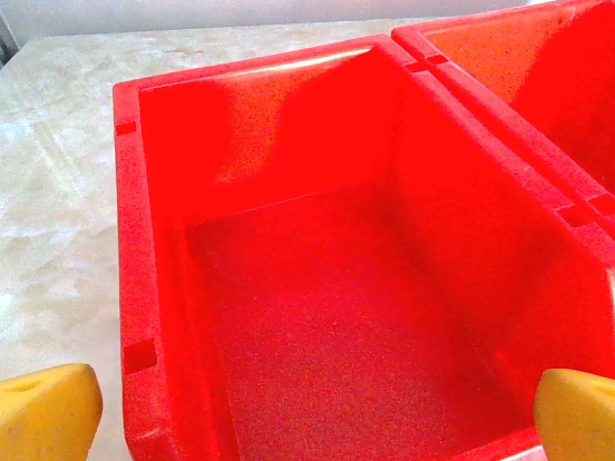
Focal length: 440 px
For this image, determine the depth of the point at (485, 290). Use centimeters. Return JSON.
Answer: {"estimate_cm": 15.9}
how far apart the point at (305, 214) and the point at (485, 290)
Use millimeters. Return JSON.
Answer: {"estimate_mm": 98}
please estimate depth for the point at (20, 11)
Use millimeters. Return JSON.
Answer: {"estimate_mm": 406}
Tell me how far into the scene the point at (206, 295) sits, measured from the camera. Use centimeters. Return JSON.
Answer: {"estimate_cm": 19.5}
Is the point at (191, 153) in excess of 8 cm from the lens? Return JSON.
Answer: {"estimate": true}
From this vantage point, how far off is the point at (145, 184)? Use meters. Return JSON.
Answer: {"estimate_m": 0.135}
